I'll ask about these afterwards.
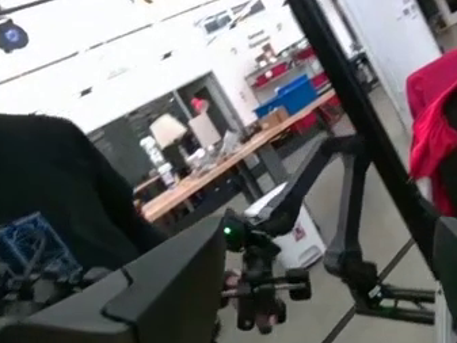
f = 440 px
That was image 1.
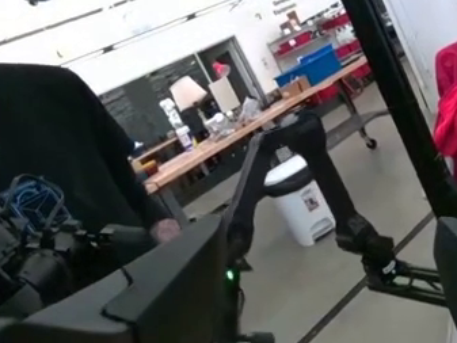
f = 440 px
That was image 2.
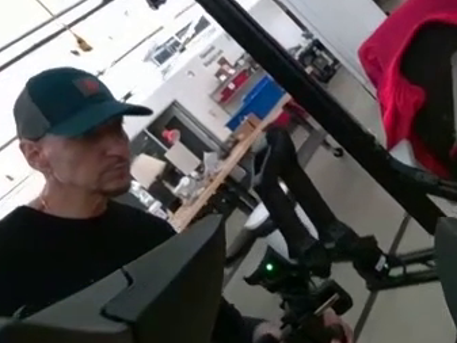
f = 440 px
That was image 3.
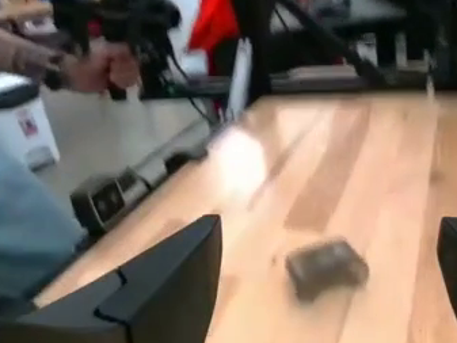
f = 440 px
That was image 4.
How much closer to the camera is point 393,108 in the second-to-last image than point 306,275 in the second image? 1.45 m
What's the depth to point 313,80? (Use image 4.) 0.80 m
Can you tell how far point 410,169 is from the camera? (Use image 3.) 0.64 m
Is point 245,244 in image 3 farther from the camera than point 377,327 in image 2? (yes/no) Yes
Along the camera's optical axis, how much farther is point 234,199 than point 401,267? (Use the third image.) 2.76 m
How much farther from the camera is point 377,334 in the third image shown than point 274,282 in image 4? 1.83 m
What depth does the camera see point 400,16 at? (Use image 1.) 4.07 m
